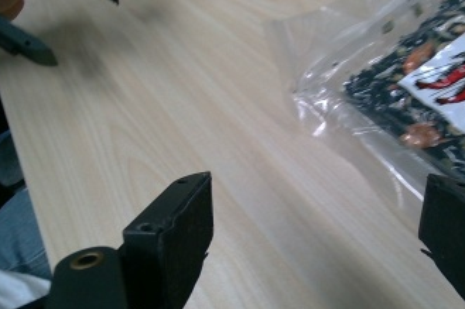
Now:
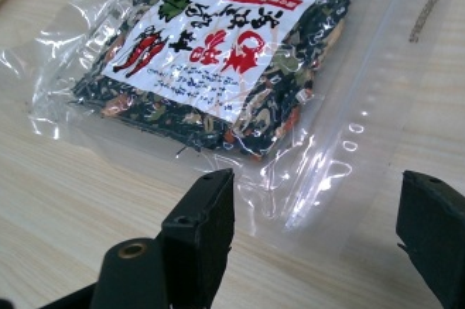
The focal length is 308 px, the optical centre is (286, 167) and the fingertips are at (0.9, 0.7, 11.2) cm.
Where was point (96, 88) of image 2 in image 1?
[389, 99]
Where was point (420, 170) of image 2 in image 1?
out of view
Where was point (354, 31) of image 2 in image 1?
out of view
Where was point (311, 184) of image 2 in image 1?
out of view
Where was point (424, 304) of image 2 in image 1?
out of view
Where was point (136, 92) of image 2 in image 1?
[449, 129]
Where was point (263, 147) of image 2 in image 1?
out of view
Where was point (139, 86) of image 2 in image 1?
[456, 123]
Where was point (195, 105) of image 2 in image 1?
out of view
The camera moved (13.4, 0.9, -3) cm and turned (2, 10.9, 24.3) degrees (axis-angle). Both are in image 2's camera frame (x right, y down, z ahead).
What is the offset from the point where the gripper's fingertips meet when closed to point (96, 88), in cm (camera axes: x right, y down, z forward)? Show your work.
Same point in image 1: (389, 99)
Lens distortion: small
With the camera's turn undone = (389, 99) rotated by (-2, -10.9, -24.3) degrees = (295, 89)
Parallax in x = 295 - 96 = 199 px
Pixels from centre = 295 - 286 = 9 px
Depth = (focal length * move right - pixels from centre * move ahead) / parallax = (308 * 13.4 - 9 * (-3)) / 199 = (4127.2 - (-27)) / 199 = 4154.2 / 199 = 20.9 cm
Right of the camera ≈ -13.0 cm
Down from the camera ≈ -5.5 cm
Offset = (right, down, depth) - fingertips = (-13.0, -5.5, 20.9) - (0.9, 0.7, 11.2) = (-13.9, -6.2, 9.7) cm
Is that point where the fingertips would close? no
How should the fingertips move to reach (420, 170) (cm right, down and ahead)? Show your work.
Same point in image 1: out of view, so can't triangulate
Estimated depth ≈ 14.1 cm
Right of the camera = (x - centre x) * depth / focal length = (420 - 286) * 14.1 / 308 = 6.1 cm
Down from the camera = (y - centre y) * depth / focal length = (170 - 167) * 14.1 / 308 = 0.1 cm
Offset = (right, down, depth) - fingertips = (6.1, 0.1, 14.1) - (0.9, 0.7, 11.2) = (5.2, -0.6, 2.9) cm
Is that point where the fingertips would close? no
